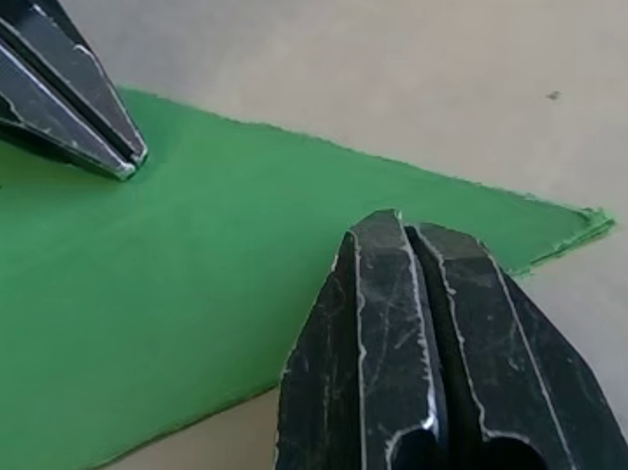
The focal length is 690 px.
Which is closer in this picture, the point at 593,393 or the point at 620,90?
the point at 593,393

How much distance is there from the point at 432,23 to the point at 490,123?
2.7 centimetres

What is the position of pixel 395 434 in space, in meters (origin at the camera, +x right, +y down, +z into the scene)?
(0.007, 0.016, 0.059)

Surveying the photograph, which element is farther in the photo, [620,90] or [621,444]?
[620,90]

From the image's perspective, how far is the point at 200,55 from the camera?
135 millimetres

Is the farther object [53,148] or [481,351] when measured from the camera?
[53,148]

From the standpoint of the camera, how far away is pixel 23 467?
98mm

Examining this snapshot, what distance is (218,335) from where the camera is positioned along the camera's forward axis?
0.338ft

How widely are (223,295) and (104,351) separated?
19mm

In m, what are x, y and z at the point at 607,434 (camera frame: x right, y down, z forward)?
(0.027, 0.018, 0.062)

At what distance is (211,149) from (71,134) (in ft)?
0.076

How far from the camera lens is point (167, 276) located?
111mm

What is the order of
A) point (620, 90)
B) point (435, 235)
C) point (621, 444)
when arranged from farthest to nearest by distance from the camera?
point (620, 90) > point (435, 235) > point (621, 444)

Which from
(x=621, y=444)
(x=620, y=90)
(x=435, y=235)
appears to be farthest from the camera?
(x=620, y=90)

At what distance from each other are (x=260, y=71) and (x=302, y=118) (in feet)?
0.050

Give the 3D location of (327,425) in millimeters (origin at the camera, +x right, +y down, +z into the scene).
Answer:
(1, 17, 63)

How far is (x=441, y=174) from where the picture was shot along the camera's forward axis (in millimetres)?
112

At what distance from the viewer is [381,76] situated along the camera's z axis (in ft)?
0.407

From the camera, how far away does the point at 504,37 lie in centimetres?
12.4

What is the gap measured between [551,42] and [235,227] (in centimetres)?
6.6

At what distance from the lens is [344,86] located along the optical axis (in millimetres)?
124

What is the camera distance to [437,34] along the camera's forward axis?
0.418 ft

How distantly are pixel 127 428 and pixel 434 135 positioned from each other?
2.56 inches
